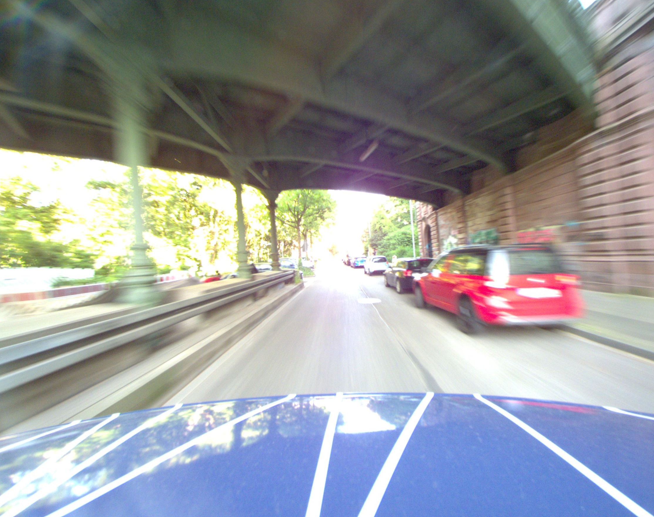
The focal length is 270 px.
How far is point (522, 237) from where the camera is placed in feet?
33.7

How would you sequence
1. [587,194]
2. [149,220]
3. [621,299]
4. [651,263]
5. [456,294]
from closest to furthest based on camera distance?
[456,294], [651,263], [621,299], [587,194], [149,220]

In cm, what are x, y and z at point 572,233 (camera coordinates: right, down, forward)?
(769, -79, 800)

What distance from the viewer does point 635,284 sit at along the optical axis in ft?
20.2

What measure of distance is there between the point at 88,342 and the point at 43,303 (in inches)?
340

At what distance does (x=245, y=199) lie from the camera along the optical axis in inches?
989

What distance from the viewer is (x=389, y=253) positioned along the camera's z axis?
34827mm

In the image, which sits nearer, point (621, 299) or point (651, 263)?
point (651, 263)

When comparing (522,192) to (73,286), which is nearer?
(522,192)

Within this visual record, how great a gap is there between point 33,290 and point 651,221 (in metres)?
21.2

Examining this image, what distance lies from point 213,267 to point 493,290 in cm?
2739

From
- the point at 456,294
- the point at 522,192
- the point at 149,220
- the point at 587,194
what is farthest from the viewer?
the point at 149,220

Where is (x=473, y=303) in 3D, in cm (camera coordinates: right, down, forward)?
(252, 77, 447)

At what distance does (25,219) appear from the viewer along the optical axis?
27614 mm

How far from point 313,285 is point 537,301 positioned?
1293 centimetres

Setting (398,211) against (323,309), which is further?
(398,211)

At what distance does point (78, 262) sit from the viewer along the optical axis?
1782 centimetres

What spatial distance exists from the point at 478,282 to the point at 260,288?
5975 mm

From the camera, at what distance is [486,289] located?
4.25 m

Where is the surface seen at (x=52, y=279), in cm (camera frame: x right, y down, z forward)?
(-1256, 96, 1299)

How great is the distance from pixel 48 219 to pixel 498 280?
40795 millimetres

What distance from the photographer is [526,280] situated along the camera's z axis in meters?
4.32

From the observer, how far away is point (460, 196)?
55.6ft
